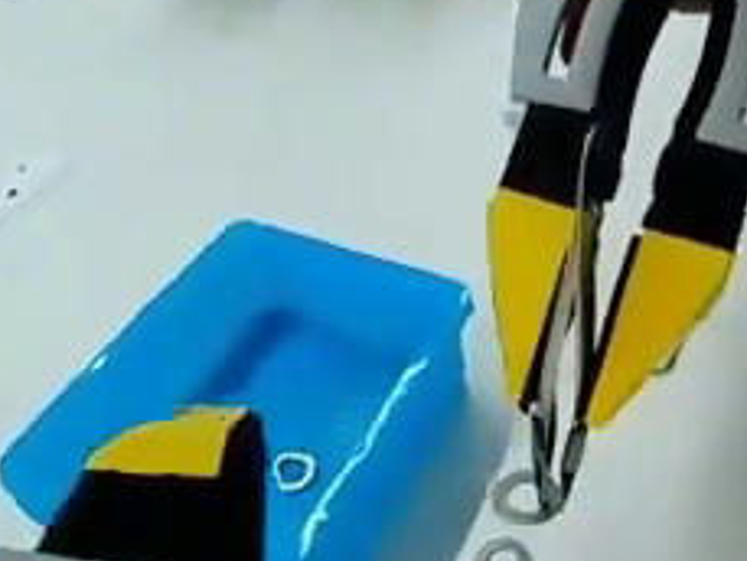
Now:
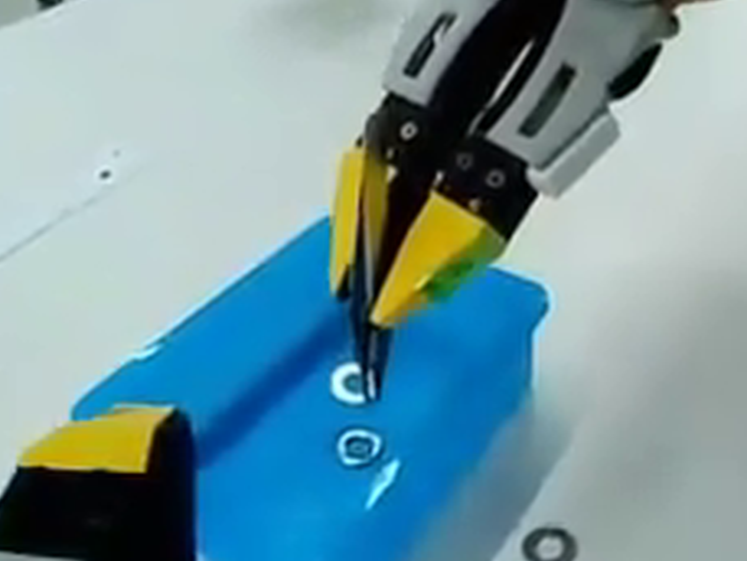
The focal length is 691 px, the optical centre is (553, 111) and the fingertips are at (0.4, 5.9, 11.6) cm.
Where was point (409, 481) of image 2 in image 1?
[353, 501]
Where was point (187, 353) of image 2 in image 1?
[129, 367]
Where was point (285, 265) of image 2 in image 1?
[202, 274]
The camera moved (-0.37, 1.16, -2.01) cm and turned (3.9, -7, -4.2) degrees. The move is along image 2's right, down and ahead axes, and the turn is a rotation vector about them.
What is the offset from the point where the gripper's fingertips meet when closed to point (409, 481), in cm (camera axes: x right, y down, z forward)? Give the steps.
In image 1: (353, 501)
Lens distortion: too large to triangulate
Depth by eye ~ 20.4 cm
Right of the camera ~ -4.8 cm
Down from the camera ~ 12.4 cm
From the fingertips = (right, down, depth) - fingertips = (-4.8, 12.4, 20.4) - (0.4, 5.9, 11.6) = (-5.2, 6.5, 8.8) cm
Would the fingertips close on that exact spot? no
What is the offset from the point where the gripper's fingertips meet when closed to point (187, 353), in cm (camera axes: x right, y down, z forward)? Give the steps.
In image 1: (129, 367)
Lens distortion: too large to triangulate
Depth by eye ~ 24.3 cm
Right of the camera ~ -15.1 cm
Down from the camera ~ 10.0 cm
From the fingertips = (right, down, depth) - fingertips = (-15.1, 10.0, 24.3) - (0.4, 5.9, 11.6) = (-15.5, 4.1, 12.7) cm
Would the fingertips close on that exact spot? no
